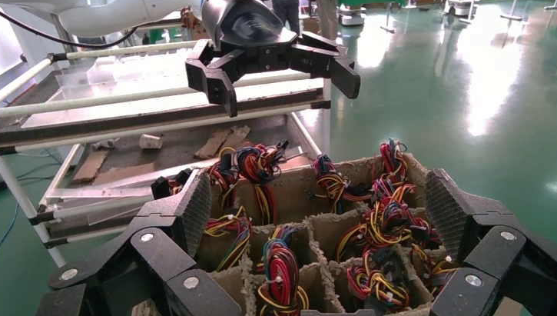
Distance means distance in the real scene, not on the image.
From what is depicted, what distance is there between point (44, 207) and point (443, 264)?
4.551ft

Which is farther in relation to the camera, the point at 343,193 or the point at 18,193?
the point at 18,193

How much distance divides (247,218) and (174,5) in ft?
1.245

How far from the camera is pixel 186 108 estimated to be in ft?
3.719

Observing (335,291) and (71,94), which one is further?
(71,94)

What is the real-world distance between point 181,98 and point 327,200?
871 mm

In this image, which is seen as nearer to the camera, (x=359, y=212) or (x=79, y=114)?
(x=359, y=212)

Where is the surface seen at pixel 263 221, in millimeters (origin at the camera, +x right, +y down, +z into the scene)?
(-22, 99, 529)

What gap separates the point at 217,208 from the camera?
49.8cm

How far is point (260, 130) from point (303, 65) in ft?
4.739

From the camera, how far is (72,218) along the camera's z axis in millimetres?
1307

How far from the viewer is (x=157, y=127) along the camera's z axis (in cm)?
112.4

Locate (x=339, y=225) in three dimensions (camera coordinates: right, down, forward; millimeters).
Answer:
(85, 94, 459)

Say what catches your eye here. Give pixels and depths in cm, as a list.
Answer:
- carton (288, 195): 52.4 cm
- tube-framed rack (121, 119): 110.7 cm

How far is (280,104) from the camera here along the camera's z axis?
118.8 cm

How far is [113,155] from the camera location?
1.675 meters

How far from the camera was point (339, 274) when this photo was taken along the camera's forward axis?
38.5 cm

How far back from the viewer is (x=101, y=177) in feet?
4.983
